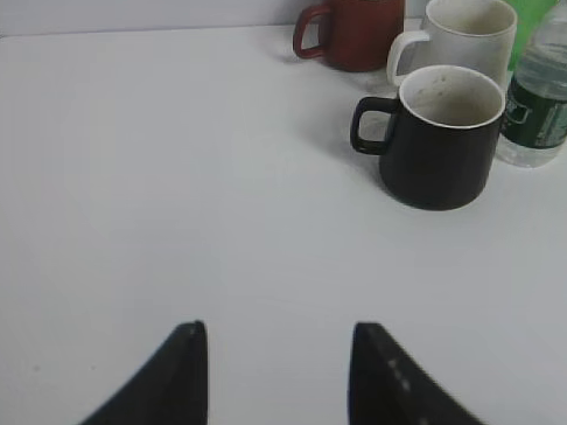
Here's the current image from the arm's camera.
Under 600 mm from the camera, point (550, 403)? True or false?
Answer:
True
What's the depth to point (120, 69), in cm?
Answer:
Point (120, 69) sits about 62.5 cm away.
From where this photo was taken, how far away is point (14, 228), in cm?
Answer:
It's about 46.4 cm away.
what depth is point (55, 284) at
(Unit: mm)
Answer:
About 426 mm from the camera.
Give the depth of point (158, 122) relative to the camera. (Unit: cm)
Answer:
I'd estimate 56.2 cm.
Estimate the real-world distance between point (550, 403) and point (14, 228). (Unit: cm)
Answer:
About 41.1 cm.
